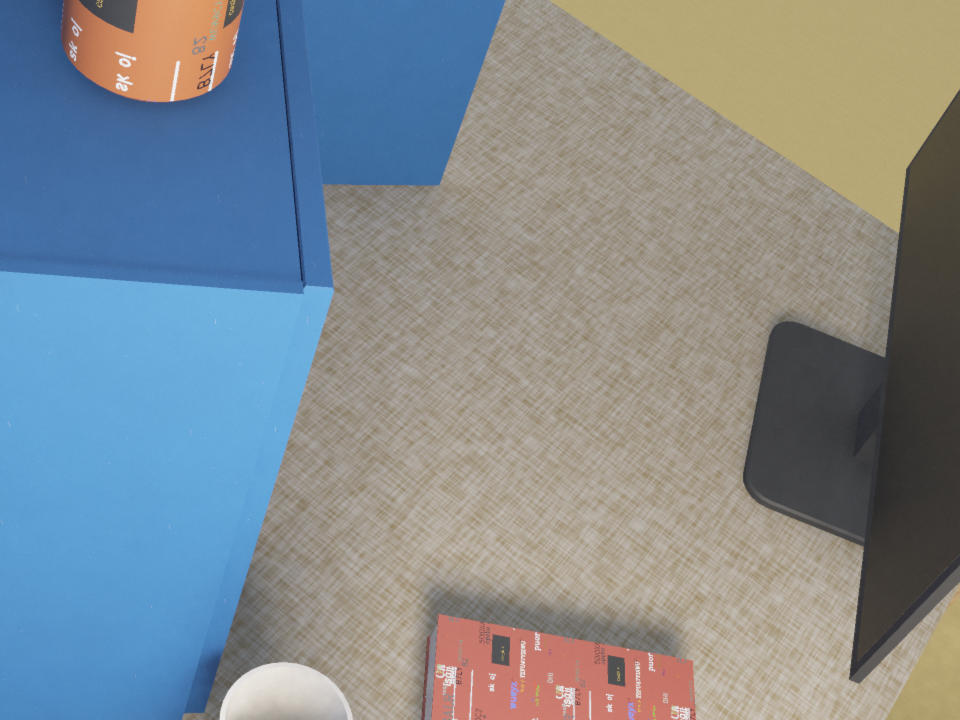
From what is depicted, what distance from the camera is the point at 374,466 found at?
3.861 ft

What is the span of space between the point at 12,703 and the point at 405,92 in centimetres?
60.0

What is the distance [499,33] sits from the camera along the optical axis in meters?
1.566

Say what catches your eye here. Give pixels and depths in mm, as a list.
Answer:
- monitor [905,415]: 1183 mm

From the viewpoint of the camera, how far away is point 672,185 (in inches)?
58.62

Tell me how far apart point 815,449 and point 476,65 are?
43.6cm

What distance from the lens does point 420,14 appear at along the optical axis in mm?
1224

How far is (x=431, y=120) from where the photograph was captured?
1323 mm

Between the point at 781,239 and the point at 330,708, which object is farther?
the point at 781,239

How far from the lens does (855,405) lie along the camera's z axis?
4.433 ft

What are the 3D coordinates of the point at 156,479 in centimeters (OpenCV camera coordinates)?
(-16.6, 6.1, 78.2)

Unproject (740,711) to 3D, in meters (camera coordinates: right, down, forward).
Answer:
(0.193, 0.260, 1.128)

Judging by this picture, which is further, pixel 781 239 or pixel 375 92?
pixel 781 239

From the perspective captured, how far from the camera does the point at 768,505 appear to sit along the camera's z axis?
49.42 inches

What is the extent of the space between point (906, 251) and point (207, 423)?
0.810 m

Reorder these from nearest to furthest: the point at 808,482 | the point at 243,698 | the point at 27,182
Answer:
the point at 27,182 < the point at 243,698 < the point at 808,482

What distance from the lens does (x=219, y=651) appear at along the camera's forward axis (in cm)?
94.5

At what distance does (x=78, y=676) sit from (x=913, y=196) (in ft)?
2.873
